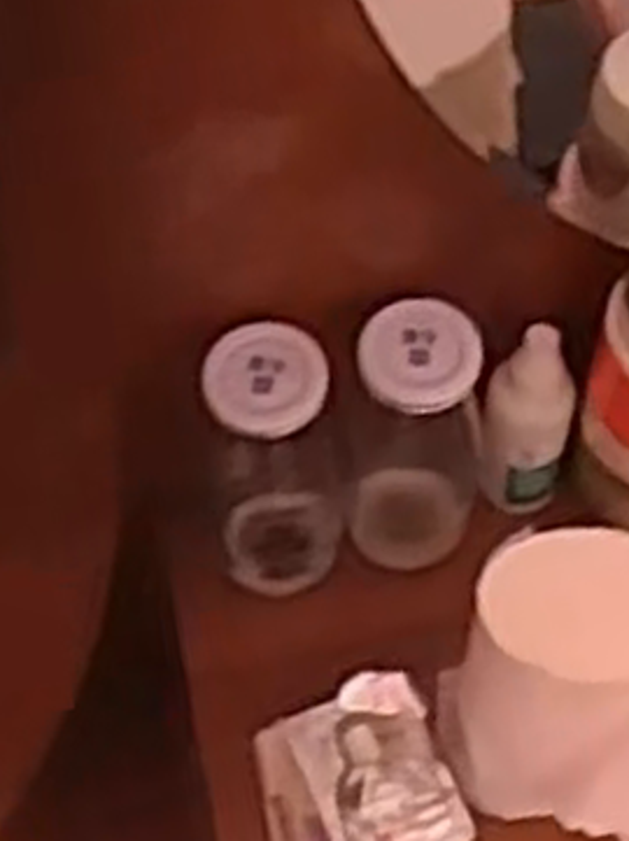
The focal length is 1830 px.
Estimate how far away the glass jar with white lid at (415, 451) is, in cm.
81.8
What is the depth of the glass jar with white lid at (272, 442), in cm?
80.2
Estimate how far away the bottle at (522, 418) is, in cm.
84.1
